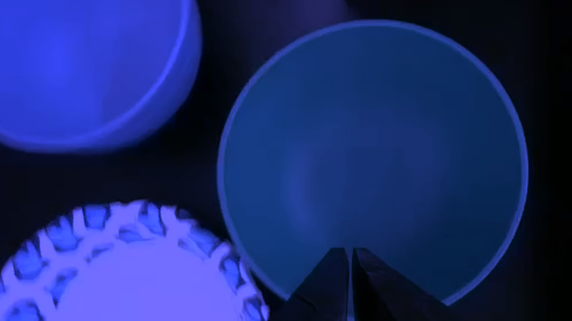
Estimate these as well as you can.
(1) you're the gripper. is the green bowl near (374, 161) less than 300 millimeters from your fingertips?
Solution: yes
